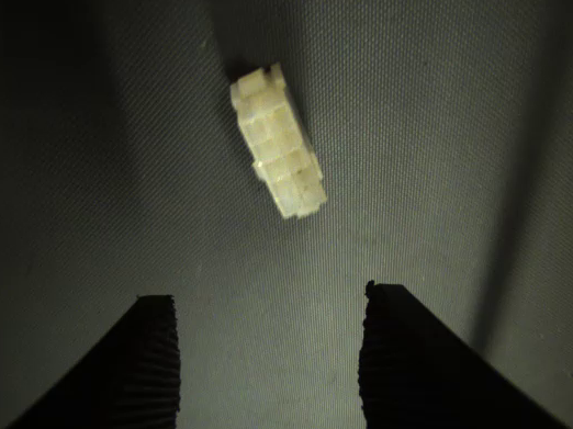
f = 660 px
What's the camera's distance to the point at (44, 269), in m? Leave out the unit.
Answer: 0.180
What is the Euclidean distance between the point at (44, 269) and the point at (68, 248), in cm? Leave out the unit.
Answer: 1.0
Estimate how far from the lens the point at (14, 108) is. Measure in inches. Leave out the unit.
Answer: 6.1
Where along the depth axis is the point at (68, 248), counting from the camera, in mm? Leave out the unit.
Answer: 178
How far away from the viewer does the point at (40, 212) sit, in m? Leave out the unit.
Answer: 0.171
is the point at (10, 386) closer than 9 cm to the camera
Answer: Nope
